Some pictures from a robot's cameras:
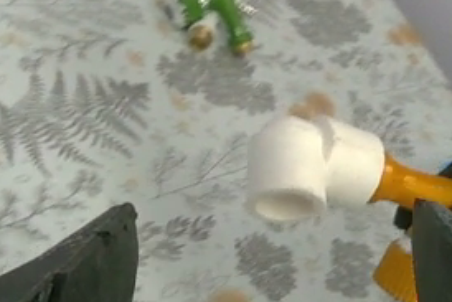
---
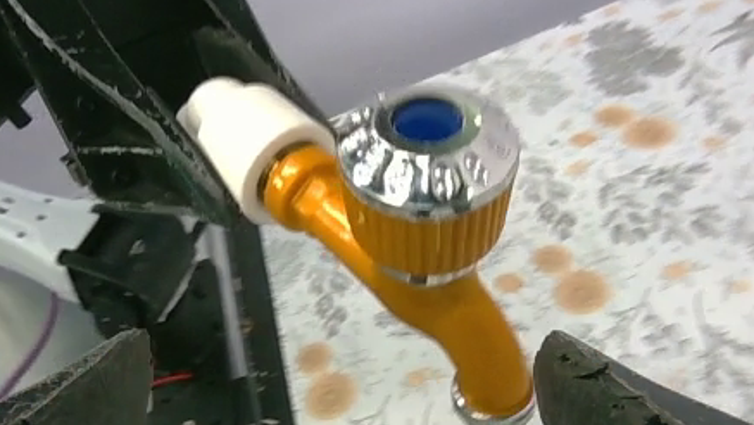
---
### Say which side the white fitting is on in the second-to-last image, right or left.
right

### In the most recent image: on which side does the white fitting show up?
left

